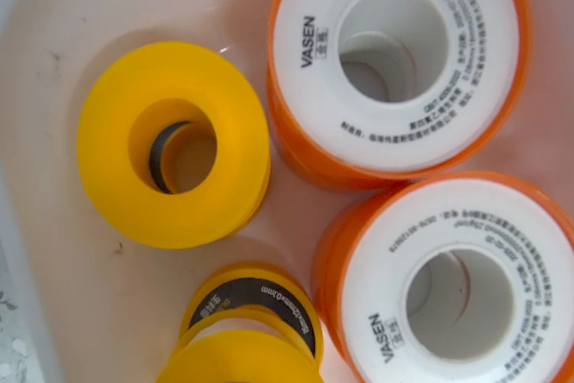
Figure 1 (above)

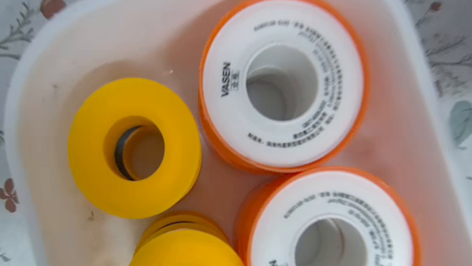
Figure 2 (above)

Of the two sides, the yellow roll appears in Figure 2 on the left.
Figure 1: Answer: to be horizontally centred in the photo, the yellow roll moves right.
